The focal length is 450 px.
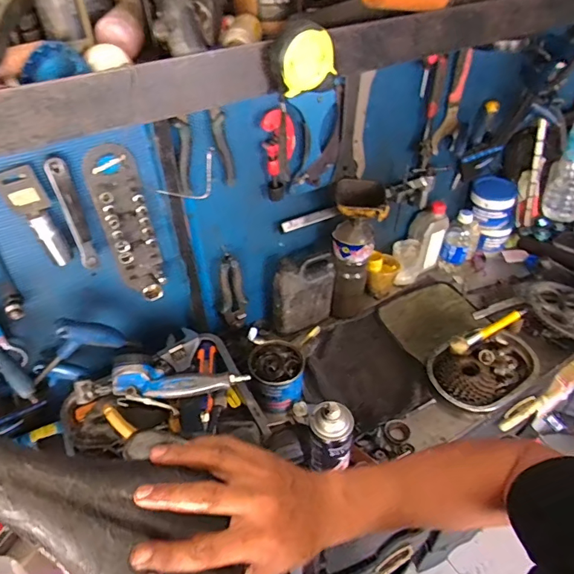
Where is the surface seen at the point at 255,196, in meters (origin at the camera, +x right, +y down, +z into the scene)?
(-0.054, -0.159, 0.783)

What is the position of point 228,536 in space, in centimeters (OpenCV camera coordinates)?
(-4.2, 18.1, 32.5)

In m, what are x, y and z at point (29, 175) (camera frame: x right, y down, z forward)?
(-0.325, -0.141, 0.565)

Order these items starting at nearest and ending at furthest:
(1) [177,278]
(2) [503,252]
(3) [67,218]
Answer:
(3) [67,218], (1) [177,278], (2) [503,252]

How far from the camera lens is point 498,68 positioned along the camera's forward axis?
901mm

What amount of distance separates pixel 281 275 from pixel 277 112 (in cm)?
30.6

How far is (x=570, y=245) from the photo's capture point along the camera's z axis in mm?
1134

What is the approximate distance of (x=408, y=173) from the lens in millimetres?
955

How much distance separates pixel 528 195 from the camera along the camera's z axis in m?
1.145

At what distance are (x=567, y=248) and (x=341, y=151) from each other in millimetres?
695

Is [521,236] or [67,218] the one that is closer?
[67,218]

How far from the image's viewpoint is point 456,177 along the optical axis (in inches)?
41.91

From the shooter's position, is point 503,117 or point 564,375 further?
point 564,375

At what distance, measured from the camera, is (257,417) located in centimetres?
70.3

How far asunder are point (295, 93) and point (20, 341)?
57.2cm

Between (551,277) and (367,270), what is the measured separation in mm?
494

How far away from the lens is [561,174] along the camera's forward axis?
1.189 meters

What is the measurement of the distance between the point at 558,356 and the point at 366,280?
41.7 centimetres

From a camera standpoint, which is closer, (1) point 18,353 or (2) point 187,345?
(1) point 18,353

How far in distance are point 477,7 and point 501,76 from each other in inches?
17.58

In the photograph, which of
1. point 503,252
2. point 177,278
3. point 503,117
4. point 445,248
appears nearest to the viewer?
point 177,278

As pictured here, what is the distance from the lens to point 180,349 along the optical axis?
0.787m

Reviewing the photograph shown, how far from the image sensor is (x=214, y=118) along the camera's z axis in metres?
0.655
